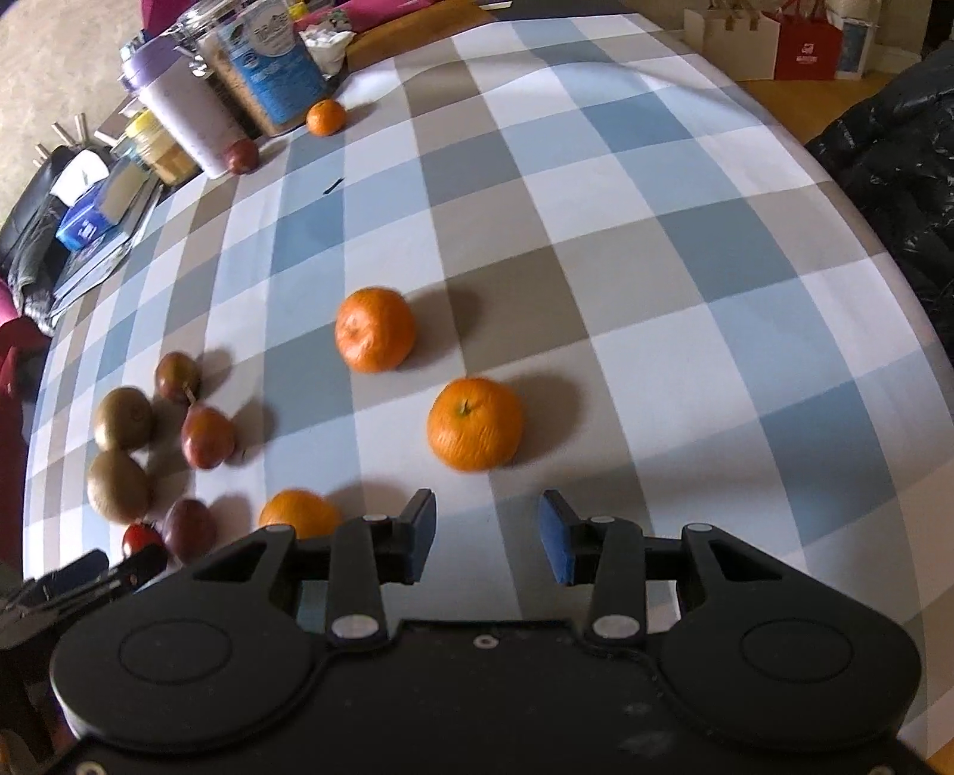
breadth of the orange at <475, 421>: 41 mm
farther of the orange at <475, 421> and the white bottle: the white bottle
